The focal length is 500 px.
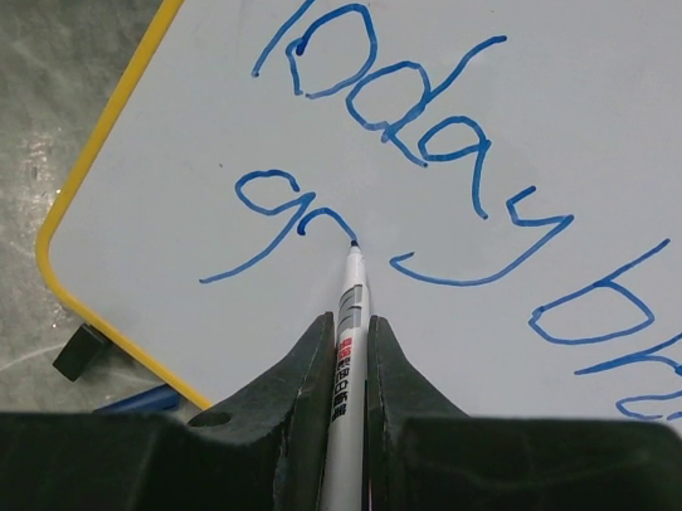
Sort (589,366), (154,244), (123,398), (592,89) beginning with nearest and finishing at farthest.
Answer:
(592,89) → (589,366) → (154,244) → (123,398)

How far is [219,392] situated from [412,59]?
0.170 m

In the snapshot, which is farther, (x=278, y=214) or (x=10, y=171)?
(x=10, y=171)

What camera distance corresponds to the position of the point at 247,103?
19.3 cm

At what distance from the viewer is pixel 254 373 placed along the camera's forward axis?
0.230 metres

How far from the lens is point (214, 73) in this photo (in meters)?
0.192

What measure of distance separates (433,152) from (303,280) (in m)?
0.075

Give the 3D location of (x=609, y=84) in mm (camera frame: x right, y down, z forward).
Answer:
(92, -59, 165)

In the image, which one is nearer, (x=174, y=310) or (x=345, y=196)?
(x=345, y=196)

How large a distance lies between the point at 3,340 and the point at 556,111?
0.887 ft

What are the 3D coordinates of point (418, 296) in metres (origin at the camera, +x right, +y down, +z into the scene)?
(0.032, 0.017, 0.202)

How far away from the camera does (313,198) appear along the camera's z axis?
199 millimetres

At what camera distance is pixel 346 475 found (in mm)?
98

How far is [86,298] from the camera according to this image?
236 millimetres

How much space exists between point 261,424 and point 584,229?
0.503 feet

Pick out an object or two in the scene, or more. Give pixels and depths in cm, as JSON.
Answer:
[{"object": "white marker", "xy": [345, 371], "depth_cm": 12.7}]

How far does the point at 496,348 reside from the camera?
7.94 inches

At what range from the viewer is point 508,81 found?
17.1 cm
